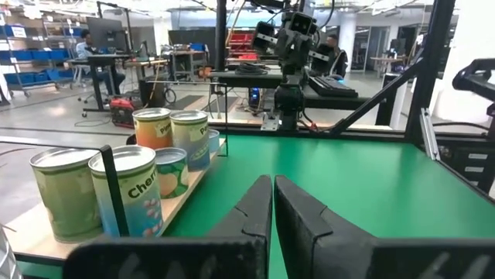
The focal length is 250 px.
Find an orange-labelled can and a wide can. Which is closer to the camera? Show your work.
Orange-labelled can: pixel (151, 118), depth ≈ 43.4 cm
Wide can: pixel (63, 173), depth ≈ 25.8 cm
Depths: 25.8 < 43.4
Answer: wide can
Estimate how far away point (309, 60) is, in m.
0.570
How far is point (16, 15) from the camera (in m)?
4.512
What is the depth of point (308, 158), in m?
0.619
